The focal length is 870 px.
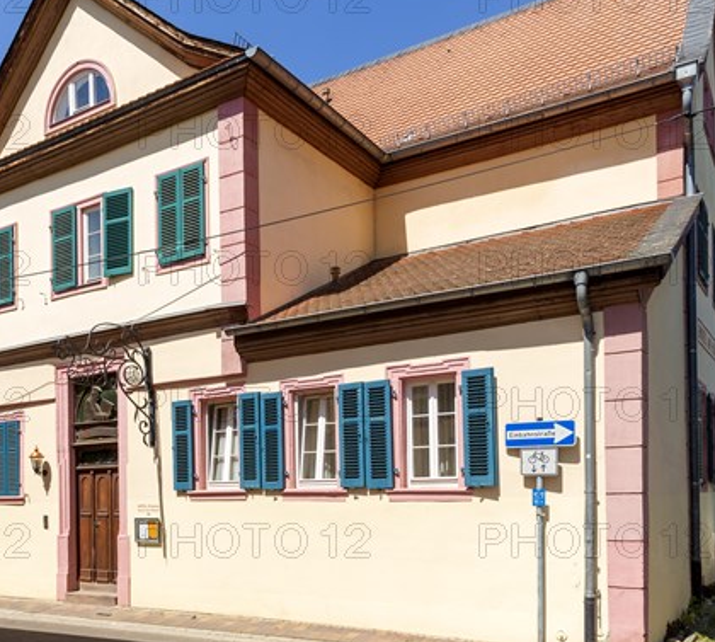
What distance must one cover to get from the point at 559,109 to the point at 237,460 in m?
6.86

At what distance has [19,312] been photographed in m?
14.8

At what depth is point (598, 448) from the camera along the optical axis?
926 centimetres

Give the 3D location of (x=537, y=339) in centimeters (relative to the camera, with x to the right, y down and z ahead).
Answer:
(197, 20, 975)

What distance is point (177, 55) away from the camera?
1310 centimetres

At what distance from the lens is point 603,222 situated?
1216cm

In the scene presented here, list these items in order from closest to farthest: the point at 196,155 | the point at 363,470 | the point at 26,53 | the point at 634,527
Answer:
the point at 634,527 < the point at 363,470 < the point at 196,155 < the point at 26,53

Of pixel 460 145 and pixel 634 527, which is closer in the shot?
pixel 634 527

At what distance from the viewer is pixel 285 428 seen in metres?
11.5

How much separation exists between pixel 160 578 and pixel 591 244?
7.56 meters

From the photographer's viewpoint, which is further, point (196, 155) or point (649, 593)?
point (196, 155)

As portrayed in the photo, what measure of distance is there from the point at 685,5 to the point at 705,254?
13.0 feet

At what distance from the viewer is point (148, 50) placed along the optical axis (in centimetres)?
1358

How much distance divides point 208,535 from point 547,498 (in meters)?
4.99

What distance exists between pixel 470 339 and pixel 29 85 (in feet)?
32.6

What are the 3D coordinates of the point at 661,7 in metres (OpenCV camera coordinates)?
(4.94, -5.11, 14.41)

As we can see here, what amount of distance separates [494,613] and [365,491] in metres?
2.06

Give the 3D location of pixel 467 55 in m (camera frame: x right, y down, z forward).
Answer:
(2.10, -5.09, 16.74)

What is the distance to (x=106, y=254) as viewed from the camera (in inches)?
531

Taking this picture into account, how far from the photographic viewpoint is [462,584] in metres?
10.0

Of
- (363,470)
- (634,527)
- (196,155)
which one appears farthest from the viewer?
(196,155)

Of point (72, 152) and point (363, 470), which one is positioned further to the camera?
point (72, 152)

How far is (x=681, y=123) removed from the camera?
39.4 feet
